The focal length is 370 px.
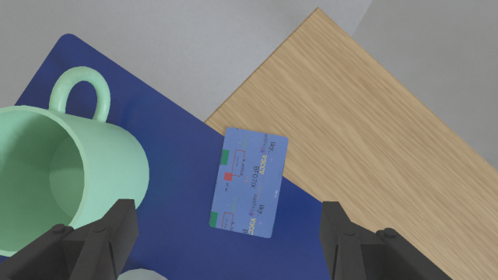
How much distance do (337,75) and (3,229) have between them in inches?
10.75

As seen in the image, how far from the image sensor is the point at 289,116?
1.026ft

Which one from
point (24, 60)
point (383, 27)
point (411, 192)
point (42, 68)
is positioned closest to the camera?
point (411, 192)

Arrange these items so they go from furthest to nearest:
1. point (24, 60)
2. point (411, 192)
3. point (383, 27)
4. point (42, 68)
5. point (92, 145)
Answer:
1. point (24, 60)
2. point (383, 27)
3. point (42, 68)
4. point (411, 192)
5. point (92, 145)

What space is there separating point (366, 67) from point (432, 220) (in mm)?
137

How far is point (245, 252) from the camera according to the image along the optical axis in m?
0.309

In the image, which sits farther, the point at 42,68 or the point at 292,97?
the point at 42,68

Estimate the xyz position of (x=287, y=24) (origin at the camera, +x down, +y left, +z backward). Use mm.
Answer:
(-353, -121, -1133)

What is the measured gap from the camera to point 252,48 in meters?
1.138

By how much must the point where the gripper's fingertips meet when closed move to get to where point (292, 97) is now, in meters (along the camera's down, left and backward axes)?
(-0.071, -0.046, -0.150)

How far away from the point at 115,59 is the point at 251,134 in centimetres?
99.4

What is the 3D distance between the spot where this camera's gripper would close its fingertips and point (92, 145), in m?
0.119

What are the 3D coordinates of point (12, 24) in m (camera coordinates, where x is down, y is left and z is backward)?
(-0.380, 0.779, -1.212)

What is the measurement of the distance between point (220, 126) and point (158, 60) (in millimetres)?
916

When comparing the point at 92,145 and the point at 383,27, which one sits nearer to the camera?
the point at 92,145

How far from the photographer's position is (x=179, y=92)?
1150 mm

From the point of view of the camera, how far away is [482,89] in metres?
0.576

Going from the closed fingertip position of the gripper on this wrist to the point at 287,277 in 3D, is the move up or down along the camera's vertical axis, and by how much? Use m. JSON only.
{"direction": "down", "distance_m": 0.079}

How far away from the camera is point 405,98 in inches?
12.02

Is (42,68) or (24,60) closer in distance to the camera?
(42,68)

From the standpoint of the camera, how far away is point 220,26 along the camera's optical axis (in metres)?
1.151

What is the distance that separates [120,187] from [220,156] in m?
0.087

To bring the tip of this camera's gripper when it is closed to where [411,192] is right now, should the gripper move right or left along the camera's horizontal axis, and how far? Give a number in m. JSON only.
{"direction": "right", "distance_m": 0.141}

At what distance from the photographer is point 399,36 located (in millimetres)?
642

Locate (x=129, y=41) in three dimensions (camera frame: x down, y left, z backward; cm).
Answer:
(-31.6, 38.0, -117.4)

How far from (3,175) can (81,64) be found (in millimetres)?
116

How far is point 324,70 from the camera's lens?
12.30 inches
